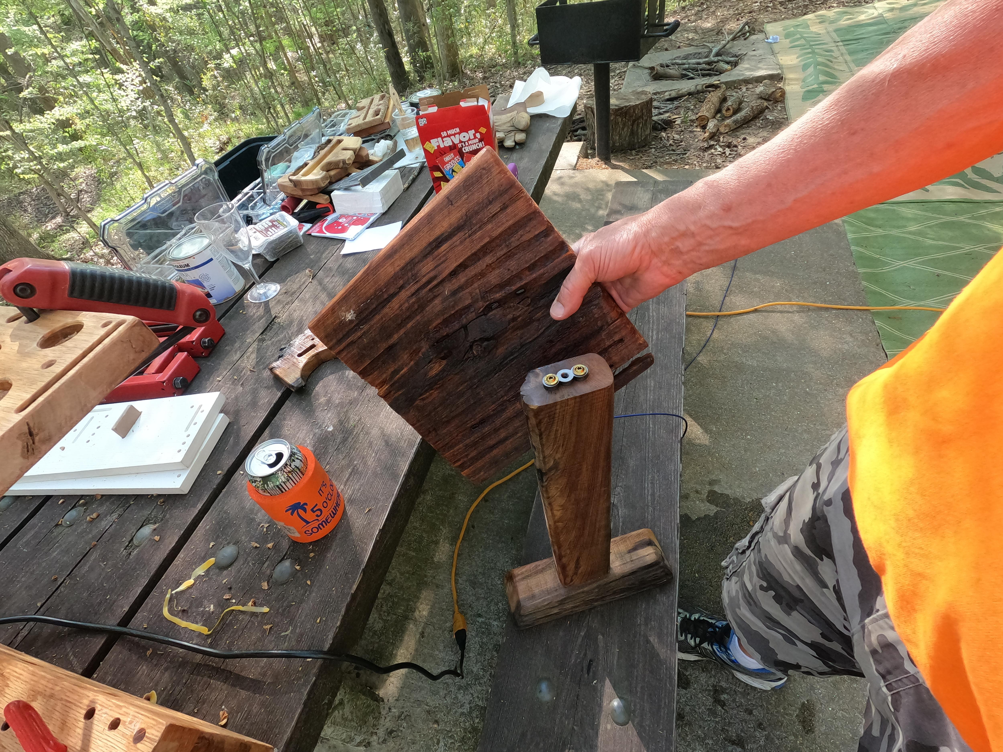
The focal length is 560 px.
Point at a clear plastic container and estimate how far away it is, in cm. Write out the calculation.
Location: (161, 219)
Edges: (118, 258), (215, 169)
Span in the image = √((215 − 118)² + (258 − 169)²) = 132 px
Physical span ≈ 25.5 cm
Depth = focal length × physical span ÷ span in the image = 560 × 25.5 ÷ 132 = 108.2 cm
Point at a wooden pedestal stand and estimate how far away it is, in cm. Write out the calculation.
Location: (578, 501)
Edges: (570, 359), (584, 610)
Span in the image = √((584 − 570)² + (610 − 359)²) = 251 px
Physical span ≈ 26.5 cm
Depth = focal length × physical span ÷ span in the image = 560 × 26.5 ÷ 251 = 59.1 cm
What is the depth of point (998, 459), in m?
0.368
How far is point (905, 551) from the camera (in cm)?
41.3
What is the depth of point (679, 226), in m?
0.508
